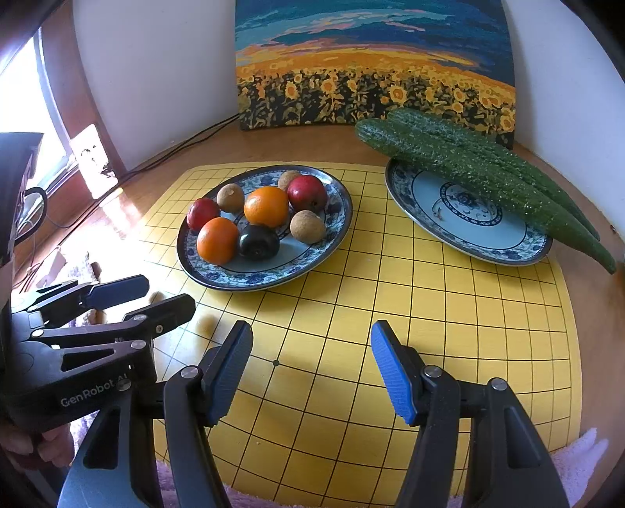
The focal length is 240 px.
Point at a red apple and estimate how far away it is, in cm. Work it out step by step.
Pixel: (307, 193)
Endpoints: (287, 192), (327, 194)
Size in pixels = √((327 - 287)² + (194 - 192)²) = 40 px
Physical size ≈ 3.0 cm
Depth = focal length × physical size / size in pixels = 240 × 3.0 / 40 = 18.0 cm
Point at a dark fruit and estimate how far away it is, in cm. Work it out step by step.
Pixel: (259, 242)
Endpoints: (238, 241), (279, 244)
Size in pixels = √((279 - 238)² + (244 - 241)²) = 41 px
Physical size ≈ 2.8 cm
Depth = focal length × physical size / size in pixels = 240 × 2.8 / 41 = 16.4 cm
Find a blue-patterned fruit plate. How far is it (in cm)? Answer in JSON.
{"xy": [296, 258], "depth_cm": 16.7}
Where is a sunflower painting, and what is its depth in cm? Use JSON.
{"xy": [320, 60], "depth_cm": 28.4}
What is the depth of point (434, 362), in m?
0.115
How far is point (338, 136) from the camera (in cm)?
31.2
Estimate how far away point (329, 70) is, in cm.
29.1
